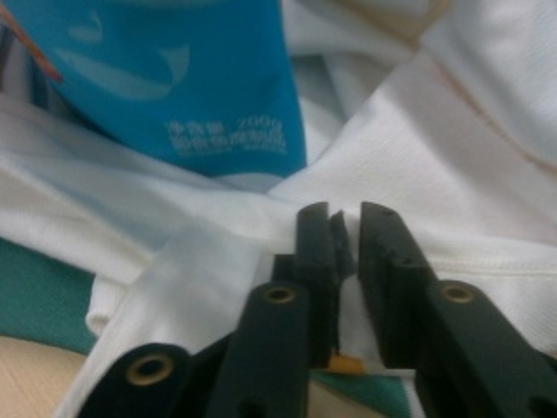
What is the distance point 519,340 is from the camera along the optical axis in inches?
2.14

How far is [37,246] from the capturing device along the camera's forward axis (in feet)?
0.343

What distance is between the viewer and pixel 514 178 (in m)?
0.114

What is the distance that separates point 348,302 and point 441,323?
2.8cm

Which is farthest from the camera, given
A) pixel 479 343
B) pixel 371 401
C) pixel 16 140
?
pixel 16 140

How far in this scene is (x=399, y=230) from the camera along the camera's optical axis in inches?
3.34

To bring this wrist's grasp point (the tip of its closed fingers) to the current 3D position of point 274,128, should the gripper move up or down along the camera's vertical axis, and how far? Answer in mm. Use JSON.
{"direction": "up", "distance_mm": 32}

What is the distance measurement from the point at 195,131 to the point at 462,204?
0.085 m

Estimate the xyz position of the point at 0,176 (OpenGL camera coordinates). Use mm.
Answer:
(-71, 8, -103)

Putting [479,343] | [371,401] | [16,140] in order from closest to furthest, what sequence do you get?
[479,343] → [371,401] → [16,140]

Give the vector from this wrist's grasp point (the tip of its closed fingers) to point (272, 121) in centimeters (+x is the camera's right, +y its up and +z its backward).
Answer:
(-2.0, 3.3, -0.5)

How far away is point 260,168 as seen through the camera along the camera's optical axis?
12.2 cm

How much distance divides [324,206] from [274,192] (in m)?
0.026

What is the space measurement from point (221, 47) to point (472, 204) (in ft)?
0.272

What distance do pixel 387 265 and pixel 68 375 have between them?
9.0cm

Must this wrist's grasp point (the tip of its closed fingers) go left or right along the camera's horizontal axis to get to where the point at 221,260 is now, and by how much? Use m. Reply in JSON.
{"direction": "left", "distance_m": 0.033}

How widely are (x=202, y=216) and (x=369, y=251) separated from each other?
51mm

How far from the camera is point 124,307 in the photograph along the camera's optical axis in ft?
0.309

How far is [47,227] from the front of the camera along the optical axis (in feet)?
0.344

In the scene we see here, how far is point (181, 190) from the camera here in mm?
114

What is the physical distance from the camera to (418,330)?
71 mm

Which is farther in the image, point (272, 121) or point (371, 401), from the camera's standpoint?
point (272, 121)

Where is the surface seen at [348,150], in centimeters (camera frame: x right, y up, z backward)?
(2.2, 1.8, -11.8)

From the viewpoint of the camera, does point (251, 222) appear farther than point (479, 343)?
Yes

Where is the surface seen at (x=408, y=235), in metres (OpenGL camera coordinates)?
(0.029, -0.006, -0.082)

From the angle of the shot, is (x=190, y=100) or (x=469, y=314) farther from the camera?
(x=190, y=100)

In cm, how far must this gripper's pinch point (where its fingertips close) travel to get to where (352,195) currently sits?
1.3
